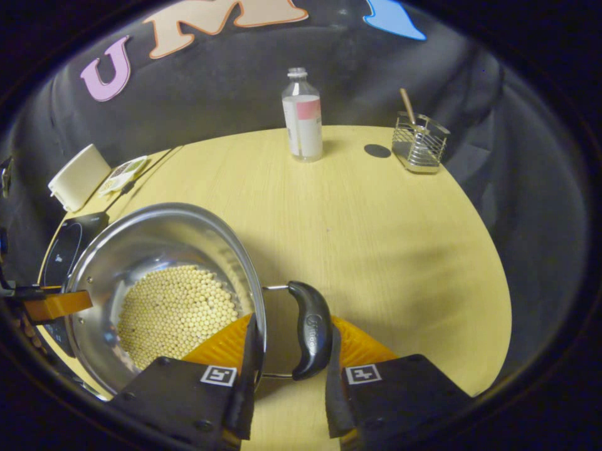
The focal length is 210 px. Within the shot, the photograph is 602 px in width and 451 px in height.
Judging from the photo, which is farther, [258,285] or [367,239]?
[367,239]

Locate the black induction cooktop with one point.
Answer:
[64,250]

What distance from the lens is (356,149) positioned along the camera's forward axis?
1.190 ft

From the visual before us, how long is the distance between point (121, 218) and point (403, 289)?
0.342 m

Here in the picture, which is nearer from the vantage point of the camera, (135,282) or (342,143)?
(135,282)

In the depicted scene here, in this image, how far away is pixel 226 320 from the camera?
0.169m

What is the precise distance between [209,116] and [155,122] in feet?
0.583

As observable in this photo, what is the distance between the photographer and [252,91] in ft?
1.157

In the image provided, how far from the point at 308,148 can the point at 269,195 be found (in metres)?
0.120

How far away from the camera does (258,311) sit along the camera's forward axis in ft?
0.378

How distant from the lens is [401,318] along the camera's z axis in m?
0.170

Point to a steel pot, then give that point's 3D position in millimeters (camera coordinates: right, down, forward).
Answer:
(155, 238), at (-172, 16, 193)

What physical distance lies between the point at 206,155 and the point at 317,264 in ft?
1.257

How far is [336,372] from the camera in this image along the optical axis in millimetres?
66

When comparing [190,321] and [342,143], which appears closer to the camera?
[190,321]

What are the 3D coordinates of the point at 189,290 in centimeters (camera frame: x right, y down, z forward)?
(-12.6, 8.4, 19.2)

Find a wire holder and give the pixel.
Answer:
(417, 148)

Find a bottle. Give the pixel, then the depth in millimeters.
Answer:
(302,119), 273 millimeters

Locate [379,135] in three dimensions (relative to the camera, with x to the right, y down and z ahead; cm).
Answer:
(18.7, -23.8, 40.1)

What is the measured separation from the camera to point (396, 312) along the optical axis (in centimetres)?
17.5

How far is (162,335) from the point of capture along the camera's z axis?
0.148 metres
